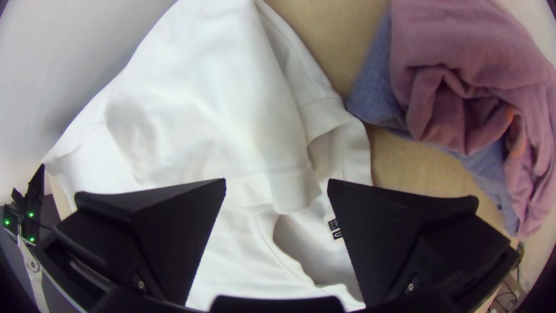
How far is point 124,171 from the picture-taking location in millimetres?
179

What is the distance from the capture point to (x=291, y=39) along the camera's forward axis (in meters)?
0.142

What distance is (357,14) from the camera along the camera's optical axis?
0.130 m

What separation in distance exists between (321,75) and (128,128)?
199 millimetres

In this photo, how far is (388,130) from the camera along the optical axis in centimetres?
13.0

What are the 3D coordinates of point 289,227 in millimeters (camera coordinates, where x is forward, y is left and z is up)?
(150, -9, -77)

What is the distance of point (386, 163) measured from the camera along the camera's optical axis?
133 millimetres

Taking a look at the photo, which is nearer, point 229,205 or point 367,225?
point 367,225

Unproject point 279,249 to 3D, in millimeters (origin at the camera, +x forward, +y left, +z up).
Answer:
(149, -1, -100)

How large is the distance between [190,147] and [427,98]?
16.9 cm

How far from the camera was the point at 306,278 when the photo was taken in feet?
0.484

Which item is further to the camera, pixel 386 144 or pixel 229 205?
pixel 229 205

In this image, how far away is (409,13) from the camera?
0.254 ft

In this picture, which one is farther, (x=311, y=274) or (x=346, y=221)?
(x=311, y=274)

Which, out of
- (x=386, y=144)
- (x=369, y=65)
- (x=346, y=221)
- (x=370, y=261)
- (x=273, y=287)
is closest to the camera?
(x=370, y=261)

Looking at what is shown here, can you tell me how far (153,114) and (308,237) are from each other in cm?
17.9

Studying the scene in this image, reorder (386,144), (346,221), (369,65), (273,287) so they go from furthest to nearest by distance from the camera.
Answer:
(273,287) → (386,144) → (369,65) → (346,221)

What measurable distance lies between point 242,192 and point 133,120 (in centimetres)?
14.1

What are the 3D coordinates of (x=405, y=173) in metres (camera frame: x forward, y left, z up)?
(0.130, -0.099, -0.032)

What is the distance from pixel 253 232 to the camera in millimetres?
156

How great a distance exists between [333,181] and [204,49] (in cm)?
13.5

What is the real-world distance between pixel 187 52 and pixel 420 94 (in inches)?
6.74

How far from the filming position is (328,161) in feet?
0.461
